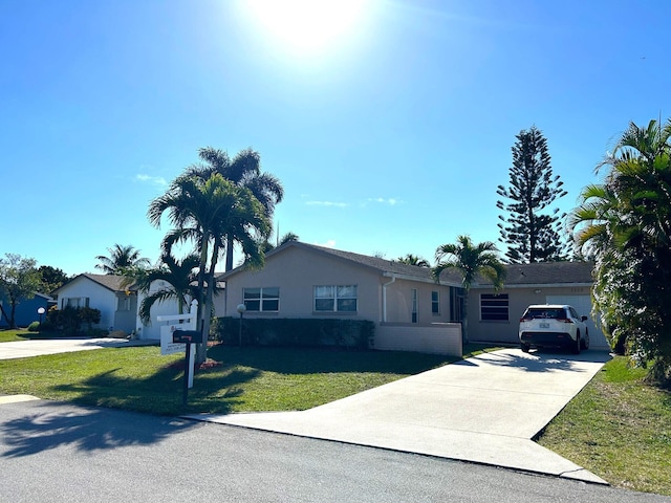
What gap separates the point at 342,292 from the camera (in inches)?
741

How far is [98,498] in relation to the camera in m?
4.47

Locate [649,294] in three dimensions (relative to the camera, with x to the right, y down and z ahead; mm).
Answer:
(5922, 821, 9469)

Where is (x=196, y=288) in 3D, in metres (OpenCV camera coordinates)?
(-4.20, 1.13, 15.19)

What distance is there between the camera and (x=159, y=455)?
19.1 ft

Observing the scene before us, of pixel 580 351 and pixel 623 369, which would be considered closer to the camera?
pixel 623 369

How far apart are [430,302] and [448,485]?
56.8 ft

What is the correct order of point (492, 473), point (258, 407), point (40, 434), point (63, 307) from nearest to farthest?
1. point (492, 473)
2. point (40, 434)
3. point (258, 407)
4. point (63, 307)

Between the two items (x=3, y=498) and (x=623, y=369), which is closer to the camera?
(x=3, y=498)

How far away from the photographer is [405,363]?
14188 millimetres

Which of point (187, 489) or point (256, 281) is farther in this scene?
point (256, 281)

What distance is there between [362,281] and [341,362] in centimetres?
429

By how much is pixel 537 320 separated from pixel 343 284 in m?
6.79

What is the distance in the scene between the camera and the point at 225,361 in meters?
15.1

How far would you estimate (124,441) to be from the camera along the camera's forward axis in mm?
6461

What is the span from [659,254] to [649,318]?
4.33ft

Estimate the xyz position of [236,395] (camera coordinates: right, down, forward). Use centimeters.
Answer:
(-194, 283, 985)

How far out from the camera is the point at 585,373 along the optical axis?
492 inches

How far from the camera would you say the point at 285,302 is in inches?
787

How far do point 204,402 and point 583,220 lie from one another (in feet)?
29.2

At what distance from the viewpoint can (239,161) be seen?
117 ft

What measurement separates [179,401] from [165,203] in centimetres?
677

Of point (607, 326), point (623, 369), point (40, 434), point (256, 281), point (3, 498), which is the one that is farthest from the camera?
point (256, 281)
